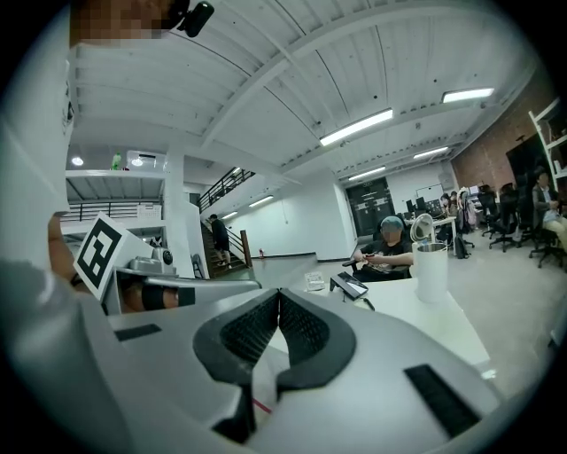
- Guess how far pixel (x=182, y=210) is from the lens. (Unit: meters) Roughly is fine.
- 1.38 m
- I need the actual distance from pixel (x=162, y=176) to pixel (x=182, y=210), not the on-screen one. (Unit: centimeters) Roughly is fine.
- 56 cm
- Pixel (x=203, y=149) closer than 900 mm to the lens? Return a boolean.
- false
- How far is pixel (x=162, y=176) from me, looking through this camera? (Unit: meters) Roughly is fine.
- 0.90 m
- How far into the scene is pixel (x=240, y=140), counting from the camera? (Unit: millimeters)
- 2079 mm
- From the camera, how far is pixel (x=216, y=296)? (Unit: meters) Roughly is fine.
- 0.10 m
